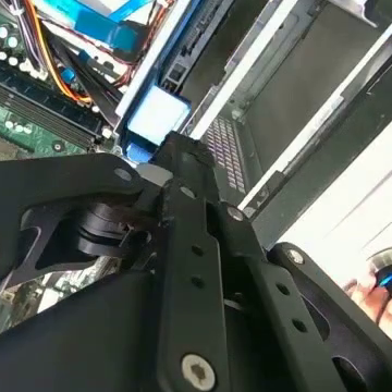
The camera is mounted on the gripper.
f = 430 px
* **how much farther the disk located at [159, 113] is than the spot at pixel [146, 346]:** 0.140 m.
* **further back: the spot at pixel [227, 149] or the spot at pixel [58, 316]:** The spot at pixel [227, 149].
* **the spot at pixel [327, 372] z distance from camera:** 0.078 m.
